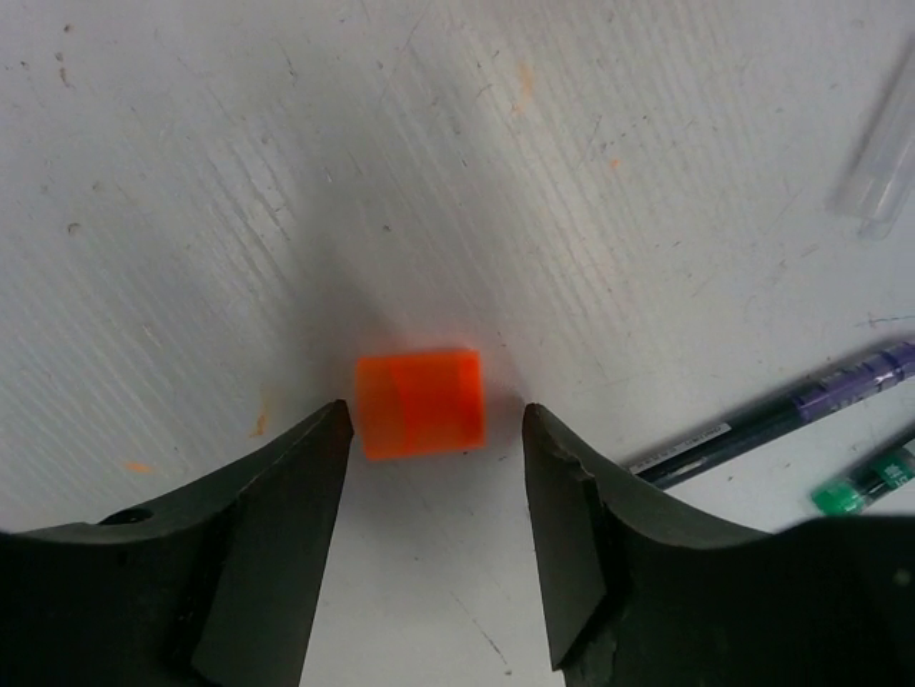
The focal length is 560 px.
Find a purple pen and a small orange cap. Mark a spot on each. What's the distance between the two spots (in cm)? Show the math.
Purple pen: at (801, 408), depth ≈ 15.1 cm
Small orange cap: at (419, 404), depth ≈ 13.9 cm
Offset across the image ≈ 10.3 cm
Depth offset = 15.1 − 13.9 = 1.2 cm
Total distance = √(offset across the image² + depth offset²) = √(10.3² + 1.2²) = 10.4 cm
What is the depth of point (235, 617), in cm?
7.8
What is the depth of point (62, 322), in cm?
13.6
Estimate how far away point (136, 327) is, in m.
0.137
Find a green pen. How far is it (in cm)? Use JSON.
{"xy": [865, 480], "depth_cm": 16.4}
